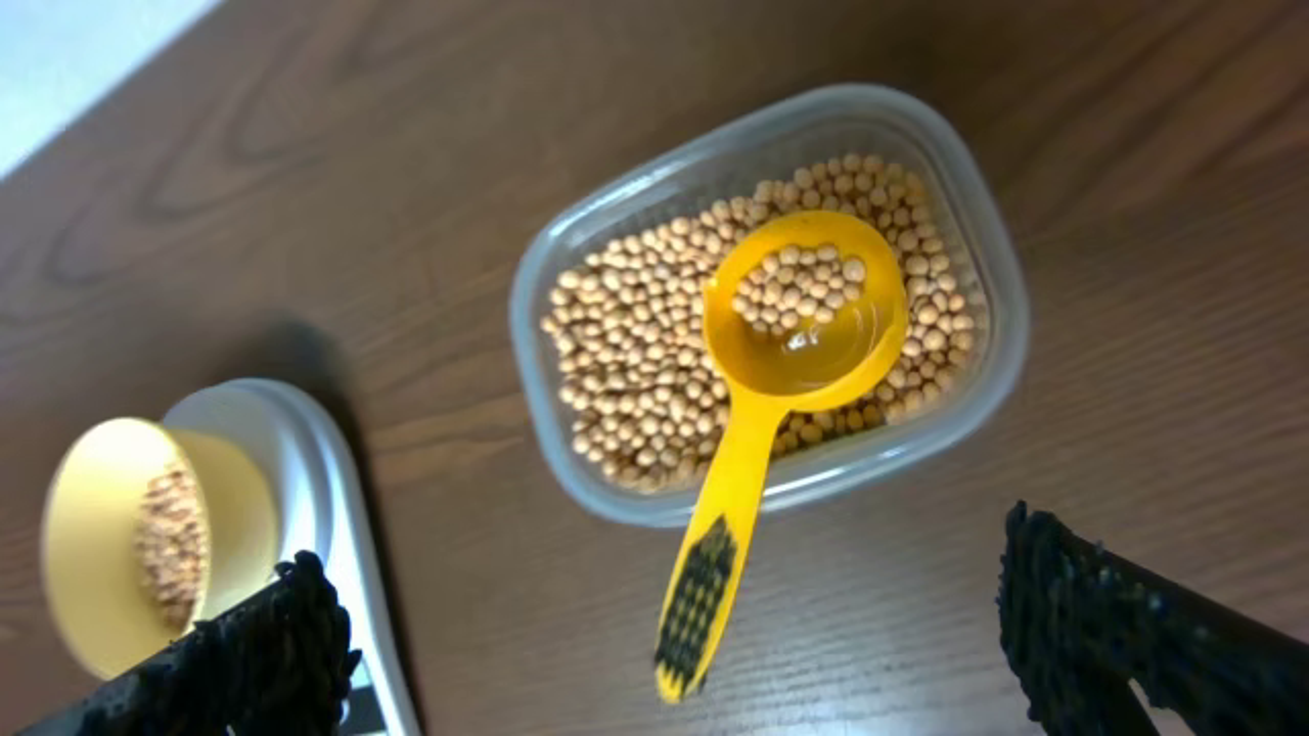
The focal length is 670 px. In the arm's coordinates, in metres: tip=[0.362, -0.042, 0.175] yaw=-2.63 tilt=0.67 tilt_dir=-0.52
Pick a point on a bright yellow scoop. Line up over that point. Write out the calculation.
Bright yellow scoop: pixel (806, 371)
Where the gripper would land: (824, 508)
Gap right in the image: about 0.002 m
Gap up in the image: about 0.049 m
Image right, in the arm's axes = (cos(yaw), sin(yaw)) = (cos(-2.63), sin(-2.63)) = (-0.872, -0.490)
Image up, in the arm's axes = (-sin(yaw), cos(yaw)) = (0.490, -0.872)
Move = gap right * image right + gap up * image up = 0.002 * (-0.872, -0.490) + 0.049 * (0.490, -0.872) = (0.022, -0.044) m
Goal = tip + move = (0.362, -0.042) + (0.022, -0.044) = (0.384, -0.086) m
Distance to move = sqrt(0.022^2 + (-0.044)^2) = 0.049 m
Lined up before moving (within 0.02 m)? 0.049 >= 0.02, so no
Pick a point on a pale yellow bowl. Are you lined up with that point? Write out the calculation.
Pale yellow bowl: pixel (115, 632)
Where the gripper would land: (824, 508)
Gap right in the image: about -0.331 m
Gap up in the image: about -0.067 m
Image right, in the arm's axes = (cos(yaw), sin(yaw)) = (cos(-2.63), sin(-2.63)) = (-0.872, -0.490)
Image up, in the arm's axes = (-sin(yaw), cos(yaw)) = (0.490, -0.872)
Move = gap right * image right + gap up * image up = -0.331 * (-0.872, -0.490) + (-0.067) * (0.490, -0.872) = (0.256, 0.221) m
Goal = tip + move = (0.362, -0.042) + (0.256, 0.221) = (0.618, 0.179) m
Distance to move = sqrt(0.256^2 + 0.221^2) = 0.338 m
Lined up (within 0.02 m)? 0.338 >= 0.02, so no
